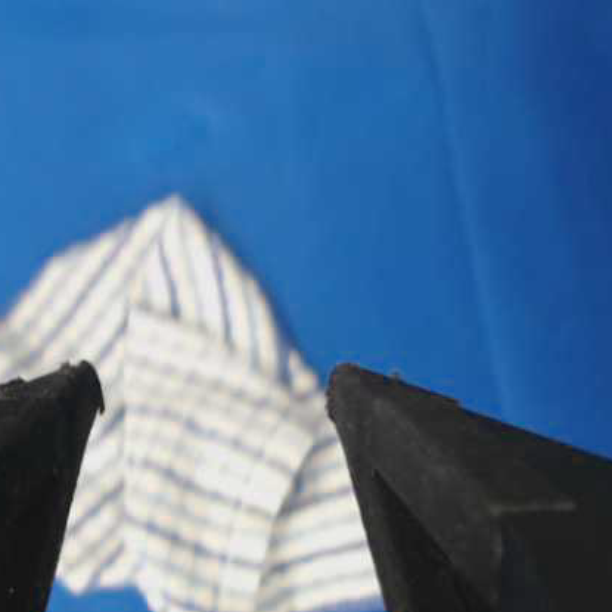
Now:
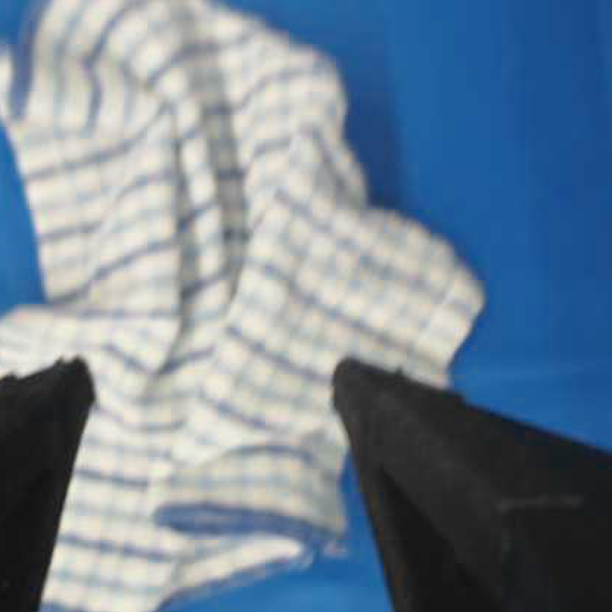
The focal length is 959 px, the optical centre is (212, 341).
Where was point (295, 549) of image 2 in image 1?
out of view
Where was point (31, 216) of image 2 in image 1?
hidden
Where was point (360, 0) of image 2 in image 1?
[283, 261]
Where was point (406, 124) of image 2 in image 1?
[322, 354]
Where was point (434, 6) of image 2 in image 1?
[340, 264]
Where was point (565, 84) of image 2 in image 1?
[446, 322]
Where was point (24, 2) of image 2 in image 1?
[23, 266]
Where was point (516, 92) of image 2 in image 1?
[408, 328]
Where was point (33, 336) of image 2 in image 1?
hidden
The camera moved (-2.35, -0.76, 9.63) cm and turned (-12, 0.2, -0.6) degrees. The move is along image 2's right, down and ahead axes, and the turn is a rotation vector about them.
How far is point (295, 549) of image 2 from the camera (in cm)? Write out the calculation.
In image 1: out of view, so can't triangulate
Depth ≈ 36.9 cm
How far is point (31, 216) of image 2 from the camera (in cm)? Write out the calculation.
In image 1: hidden, so can't triangulate
Depth ≈ 37.8 cm
